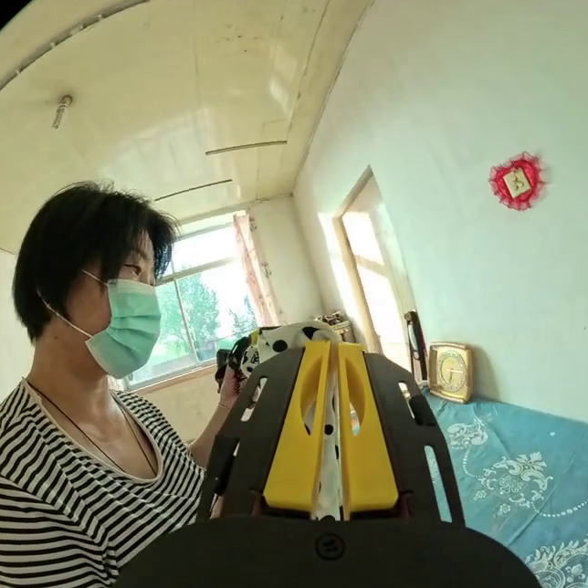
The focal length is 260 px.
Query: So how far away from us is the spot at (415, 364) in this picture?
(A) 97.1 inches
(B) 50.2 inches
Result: A
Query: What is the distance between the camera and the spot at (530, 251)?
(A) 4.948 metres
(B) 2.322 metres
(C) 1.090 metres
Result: C
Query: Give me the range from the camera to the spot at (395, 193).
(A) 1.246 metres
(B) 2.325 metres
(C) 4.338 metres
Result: B
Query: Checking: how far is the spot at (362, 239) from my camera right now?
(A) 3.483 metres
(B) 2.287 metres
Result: A
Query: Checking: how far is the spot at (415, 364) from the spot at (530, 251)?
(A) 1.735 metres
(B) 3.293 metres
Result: A
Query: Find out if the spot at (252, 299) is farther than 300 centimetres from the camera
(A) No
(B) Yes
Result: B
